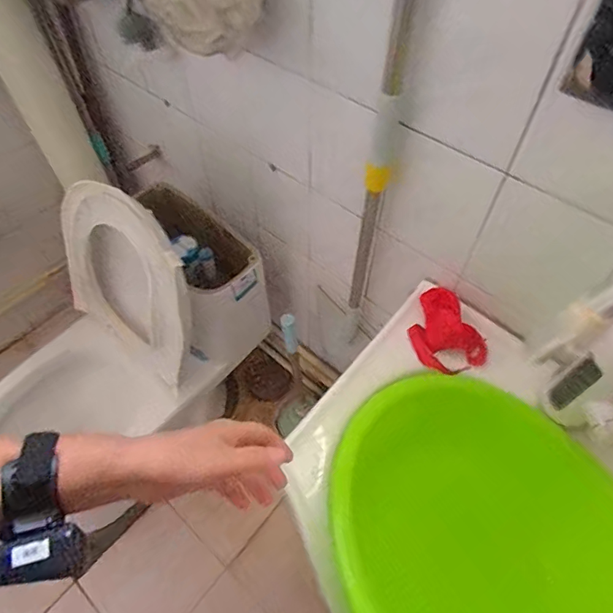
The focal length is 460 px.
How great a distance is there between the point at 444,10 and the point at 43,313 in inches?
53.24

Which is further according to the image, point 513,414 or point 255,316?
point 255,316

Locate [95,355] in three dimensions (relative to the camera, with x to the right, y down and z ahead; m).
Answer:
(-0.461, 0.103, 1.038)

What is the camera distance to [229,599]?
3.711 feet

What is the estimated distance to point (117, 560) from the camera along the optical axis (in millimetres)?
1165

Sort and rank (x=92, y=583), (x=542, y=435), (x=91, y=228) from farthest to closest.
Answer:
(x=92, y=583) > (x=91, y=228) > (x=542, y=435)

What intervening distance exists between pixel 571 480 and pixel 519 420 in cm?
8.3

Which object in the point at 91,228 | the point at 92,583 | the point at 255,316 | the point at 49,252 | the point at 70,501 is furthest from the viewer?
the point at 49,252

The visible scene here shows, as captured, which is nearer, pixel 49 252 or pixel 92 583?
pixel 92 583

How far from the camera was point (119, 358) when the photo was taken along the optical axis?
1033mm

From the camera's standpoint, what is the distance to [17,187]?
1.14m

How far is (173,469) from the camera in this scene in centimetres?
39.1

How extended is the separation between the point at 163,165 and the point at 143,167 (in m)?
0.05

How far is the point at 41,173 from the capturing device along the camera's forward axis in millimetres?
1142

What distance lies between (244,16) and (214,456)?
503 mm

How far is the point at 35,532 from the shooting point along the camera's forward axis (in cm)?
35.4

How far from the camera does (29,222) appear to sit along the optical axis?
3.951 feet

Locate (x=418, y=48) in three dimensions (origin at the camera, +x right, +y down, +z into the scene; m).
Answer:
(0.124, -0.287, 0.492)

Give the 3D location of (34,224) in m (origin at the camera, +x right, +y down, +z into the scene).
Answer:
(-0.712, -0.218, 1.213)

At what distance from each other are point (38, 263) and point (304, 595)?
3.450 ft

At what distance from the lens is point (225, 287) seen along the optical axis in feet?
2.87

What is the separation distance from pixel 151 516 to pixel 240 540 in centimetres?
22.9

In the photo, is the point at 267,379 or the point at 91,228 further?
the point at 267,379
